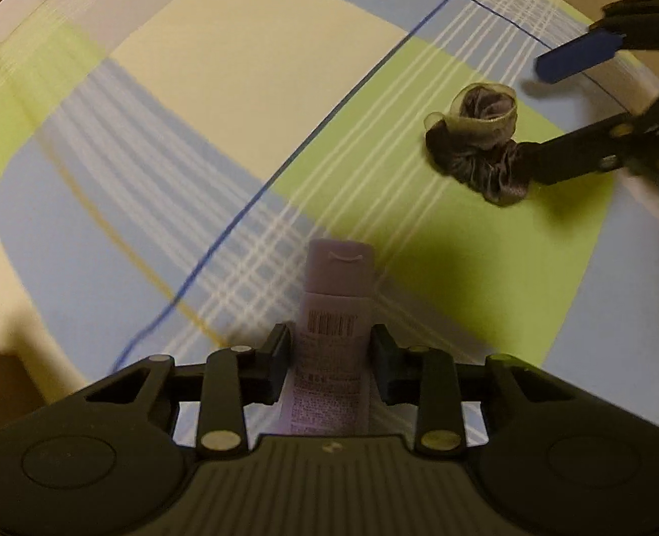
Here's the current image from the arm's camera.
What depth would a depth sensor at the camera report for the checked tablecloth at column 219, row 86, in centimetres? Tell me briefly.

19.9 centimeters.

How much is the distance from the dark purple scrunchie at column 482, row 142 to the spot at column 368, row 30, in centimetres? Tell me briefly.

12.4 centimeters

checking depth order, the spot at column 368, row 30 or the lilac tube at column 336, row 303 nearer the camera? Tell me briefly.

The lilac tube at column 336, row 303 is nearer.

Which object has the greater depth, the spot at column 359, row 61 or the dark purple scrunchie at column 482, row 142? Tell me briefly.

The spot at column 359, row 61 is farther.

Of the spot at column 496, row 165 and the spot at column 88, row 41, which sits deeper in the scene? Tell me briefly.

The spot at column 88, row 41 lies farther out.

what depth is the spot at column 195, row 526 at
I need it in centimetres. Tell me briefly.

Depth: 4.1 centimeters.

